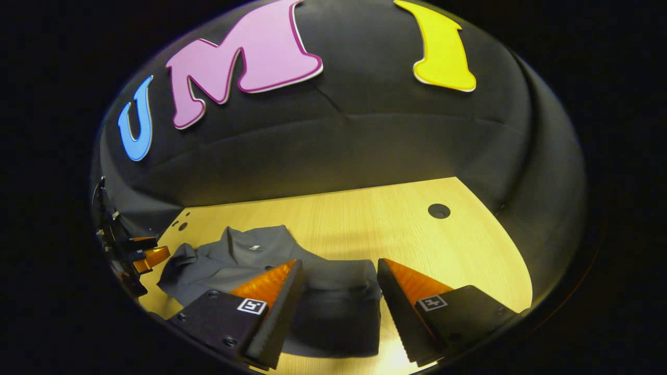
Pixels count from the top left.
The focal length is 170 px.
### Of the point at <250, 304> and the worktop @ <375, 219>, which sits deeper in the scene?
A: the worktop @ <375, 219>
B: the point at <250, 304>
A

### Is the point at <434, 108> at less than 400 mm from the camera?
A: Yes
B: No
A

### Relative to the camera, is the point at <251, 139> farther off than the point at <460, 259>?
A: No
B: Yes
B

### If I'm looking through this camera, how far away is the point at <324, 290>?
A: 211 mm
B: 127 mm
A

### Length of the straight line joining the point at <210, 266> and the worktop @ <375, 219>?
A: 418 mm
B: 277 mm
A

